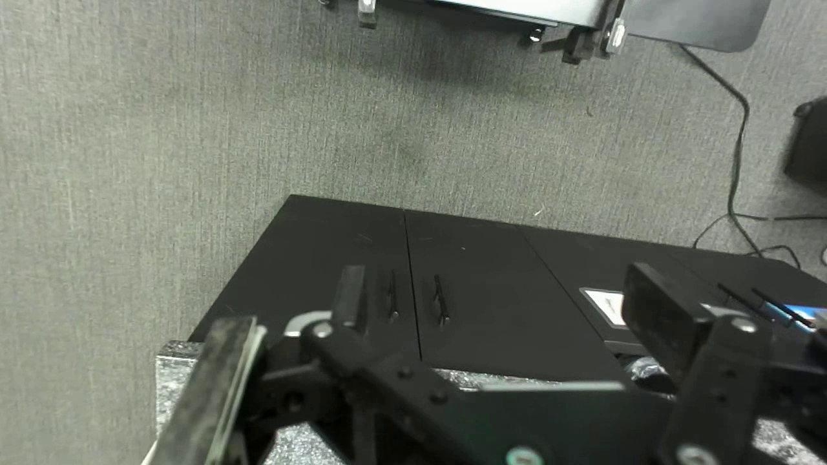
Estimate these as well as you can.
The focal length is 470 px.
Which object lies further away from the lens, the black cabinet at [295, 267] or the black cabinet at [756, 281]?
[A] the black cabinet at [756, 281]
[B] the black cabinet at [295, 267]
[A]
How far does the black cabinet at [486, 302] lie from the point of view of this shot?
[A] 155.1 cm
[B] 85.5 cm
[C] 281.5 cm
[B]
